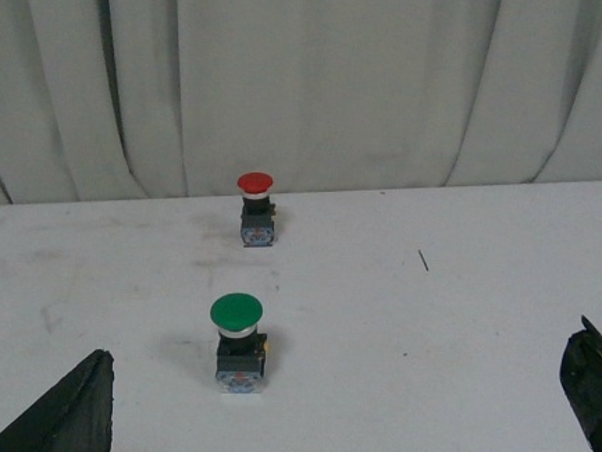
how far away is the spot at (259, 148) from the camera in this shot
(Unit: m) 0.665
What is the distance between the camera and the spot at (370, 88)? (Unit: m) 0.625
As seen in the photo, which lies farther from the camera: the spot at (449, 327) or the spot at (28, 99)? spot at (28, 99)
